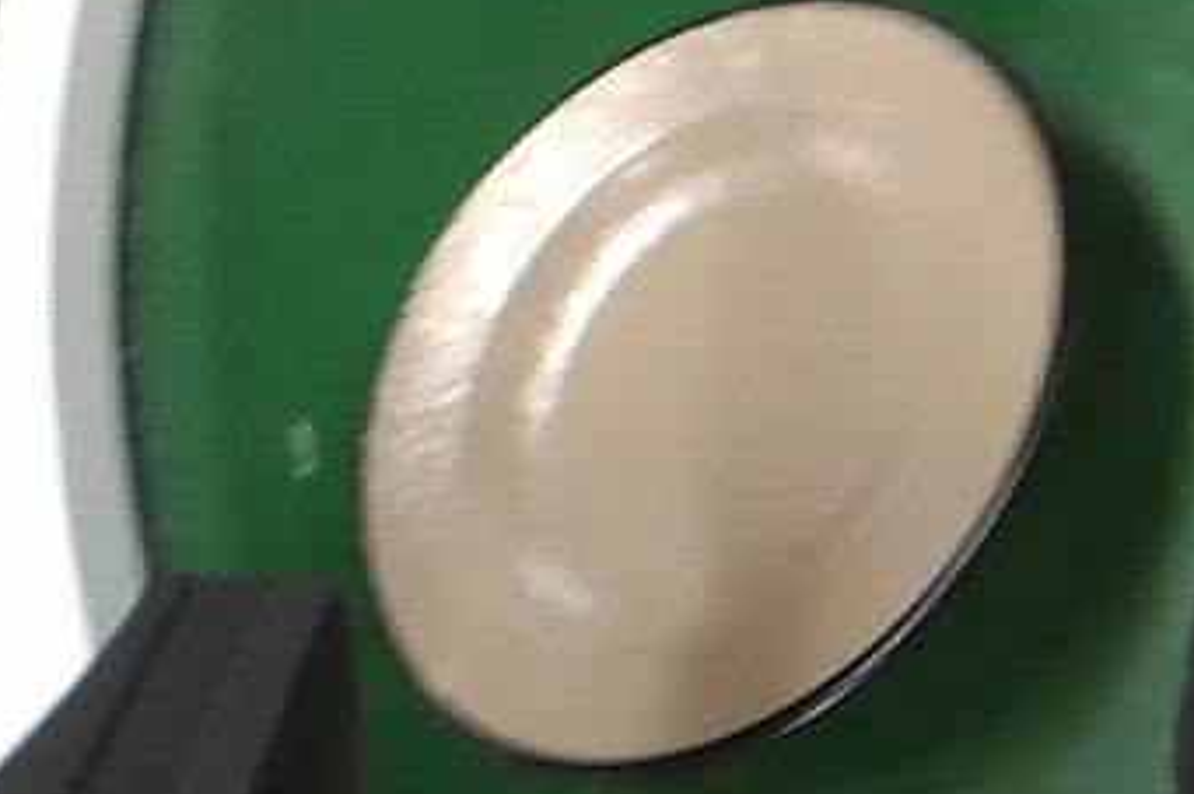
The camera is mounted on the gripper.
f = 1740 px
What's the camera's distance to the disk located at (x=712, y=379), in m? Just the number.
0.461
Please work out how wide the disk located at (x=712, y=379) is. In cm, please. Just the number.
21.2
